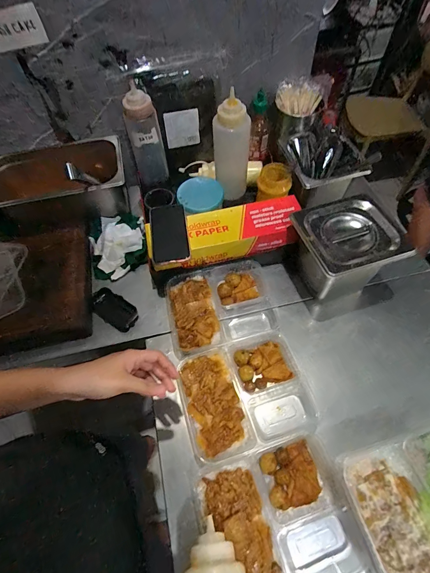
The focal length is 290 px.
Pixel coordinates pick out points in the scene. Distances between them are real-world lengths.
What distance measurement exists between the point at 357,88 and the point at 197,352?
1.976 meters

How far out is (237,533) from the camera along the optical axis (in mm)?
417

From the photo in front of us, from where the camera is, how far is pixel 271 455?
0.474 meters

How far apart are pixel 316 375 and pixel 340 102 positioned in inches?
72.38

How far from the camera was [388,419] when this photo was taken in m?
0.515

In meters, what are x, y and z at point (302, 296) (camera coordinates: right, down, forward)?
(0.193, 0.021, 0.650)

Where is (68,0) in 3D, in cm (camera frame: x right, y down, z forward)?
(-23.7, -46.3, 47.6)

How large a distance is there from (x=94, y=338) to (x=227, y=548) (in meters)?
0.422

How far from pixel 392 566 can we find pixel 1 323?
741 millimetres

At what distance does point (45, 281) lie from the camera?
65.4 cm

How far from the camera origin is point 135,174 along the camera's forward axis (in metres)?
0.805

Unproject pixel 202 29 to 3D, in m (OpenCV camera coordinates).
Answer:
(-0.024, -0.512, 0.587)

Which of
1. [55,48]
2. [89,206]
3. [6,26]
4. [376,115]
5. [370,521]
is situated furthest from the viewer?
[376,115]

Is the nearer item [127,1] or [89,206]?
[127,1]

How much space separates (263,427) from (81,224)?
61.9 centimetres

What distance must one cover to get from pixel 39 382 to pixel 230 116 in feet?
1.783

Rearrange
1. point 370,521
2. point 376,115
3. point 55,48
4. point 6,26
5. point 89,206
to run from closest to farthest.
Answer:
point 370,521 < point 6,26 < point 55,48 < point 89,206 < point 376,115

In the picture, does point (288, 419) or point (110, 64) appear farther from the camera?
point (110, 64)

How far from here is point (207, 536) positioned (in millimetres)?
380

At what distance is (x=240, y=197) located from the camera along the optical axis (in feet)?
2.489

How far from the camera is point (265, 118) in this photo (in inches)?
28.59

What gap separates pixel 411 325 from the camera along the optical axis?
599 millimetres

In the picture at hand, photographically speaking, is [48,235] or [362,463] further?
[48,235]
